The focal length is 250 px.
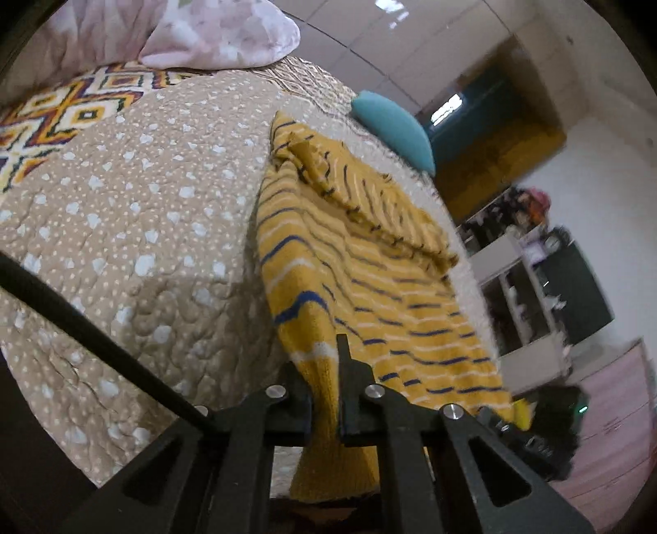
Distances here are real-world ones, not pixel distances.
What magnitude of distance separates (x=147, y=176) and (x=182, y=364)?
0.578ft

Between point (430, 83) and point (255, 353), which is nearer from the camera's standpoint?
point (255, 353)

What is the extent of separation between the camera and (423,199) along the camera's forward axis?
2.403 feet

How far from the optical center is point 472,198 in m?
2.45

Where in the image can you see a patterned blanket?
(62, 119)

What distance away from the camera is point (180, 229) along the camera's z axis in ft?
0.60

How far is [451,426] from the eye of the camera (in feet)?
0.20

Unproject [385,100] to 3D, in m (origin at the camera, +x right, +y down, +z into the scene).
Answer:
(0.244, -0.704, 0.817)

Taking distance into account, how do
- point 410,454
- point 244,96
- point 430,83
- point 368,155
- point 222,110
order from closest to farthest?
point 410,454 → point 222,110 → point 244,96 → point 368,155 → point 430,83

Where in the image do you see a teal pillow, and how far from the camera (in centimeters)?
(393, 127), 78.6 centimeters

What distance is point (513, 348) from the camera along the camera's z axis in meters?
1.33

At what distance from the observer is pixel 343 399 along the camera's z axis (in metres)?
0.08

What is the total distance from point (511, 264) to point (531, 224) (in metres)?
0.58

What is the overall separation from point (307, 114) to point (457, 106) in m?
3.13

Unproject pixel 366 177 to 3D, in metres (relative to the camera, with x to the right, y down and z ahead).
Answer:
(0.079, -0.183, 0.442)

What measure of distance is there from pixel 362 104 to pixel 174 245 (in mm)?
857

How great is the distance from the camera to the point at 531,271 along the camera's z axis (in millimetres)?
1390

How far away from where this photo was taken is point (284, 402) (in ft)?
0.25

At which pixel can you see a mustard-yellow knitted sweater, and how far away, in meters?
(369, 296), 0.273 meters

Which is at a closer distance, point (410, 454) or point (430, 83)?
point (410, 454)
